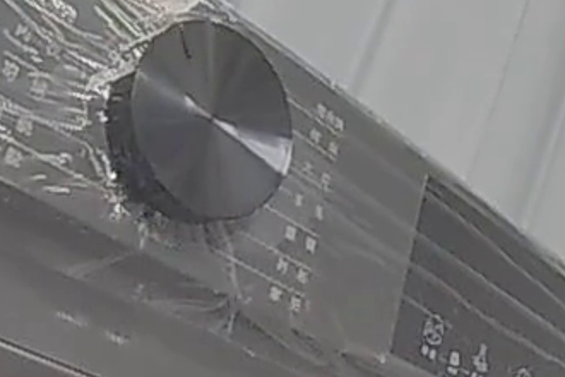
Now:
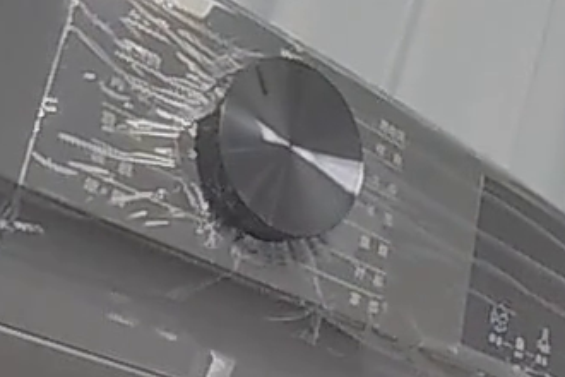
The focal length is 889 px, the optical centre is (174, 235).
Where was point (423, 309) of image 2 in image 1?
[351, 312]
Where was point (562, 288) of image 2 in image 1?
[504, 304]
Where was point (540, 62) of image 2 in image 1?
[502, 87]
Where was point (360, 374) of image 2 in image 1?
out of view
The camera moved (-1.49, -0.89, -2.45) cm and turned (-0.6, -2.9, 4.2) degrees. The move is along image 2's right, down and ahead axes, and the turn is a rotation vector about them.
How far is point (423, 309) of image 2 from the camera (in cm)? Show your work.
In image 1: (351, 312)
Lens distortion: too large to triangulate
Estimated depth ≈ 32.7 cm
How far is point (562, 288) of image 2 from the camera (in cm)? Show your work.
In image 1: (504, 304)
Lens distortion: too large to triangulate
Estimated depth ≈ 38.0 cm
